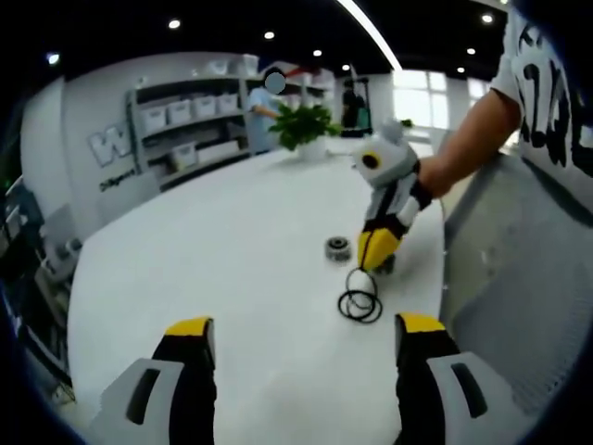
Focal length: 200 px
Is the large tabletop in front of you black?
No, the tabletop is white.
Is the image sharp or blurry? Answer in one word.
Blurry
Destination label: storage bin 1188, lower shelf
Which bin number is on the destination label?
Bin 1188
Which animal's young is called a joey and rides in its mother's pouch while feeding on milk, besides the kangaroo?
A koala's young is also called a joey and rides in its mother's pouch.
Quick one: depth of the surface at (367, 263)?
Roughly 19.6cm
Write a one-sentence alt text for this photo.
A fisheye view over a white table where a person's arm reaches in with a yellow-tipped hand-held gripper near some thin black loops, with a green plant and shelves behind.
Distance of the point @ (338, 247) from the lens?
Roughly 29.0cm
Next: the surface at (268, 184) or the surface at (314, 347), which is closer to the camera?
The surface at (314, 347)
